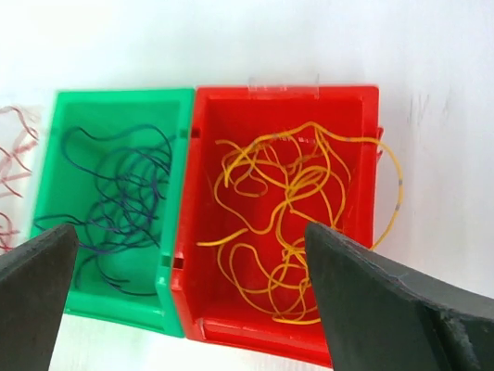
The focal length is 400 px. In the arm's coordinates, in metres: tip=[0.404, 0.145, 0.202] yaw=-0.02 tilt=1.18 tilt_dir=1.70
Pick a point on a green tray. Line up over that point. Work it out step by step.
Green tray: pixel (105, 111)
Spot straight below the gripper: (267, 262)
Error right in the image: about -0.117 m
Error up in the image: about 0.121 m
Image right, in the arm's axes = (cos(yaw), sin(yaw)) = (cos(-0.02), sin(-0.02)) = (1.000, -0.020)
Image up, in the arm's axes = (-sin(yaw), cos(yaw)) = (0.020, 1.000)
Move = error right * image right + error up * image up = -0.117 * (1.000, -0.020) + 0.121 * (0.020, 1.000) = (-0.115, 0.123) m
Goal = tip + move = (0.404, 0.145) + (-0.115, 0.123) = (0.289, 0.268) m
Length of the move = sqrt((-0.115)^2 + 0.123^2) = 0.168 m
Already lined up (within 0.02 m)? 0.168 >= 0.02, so no
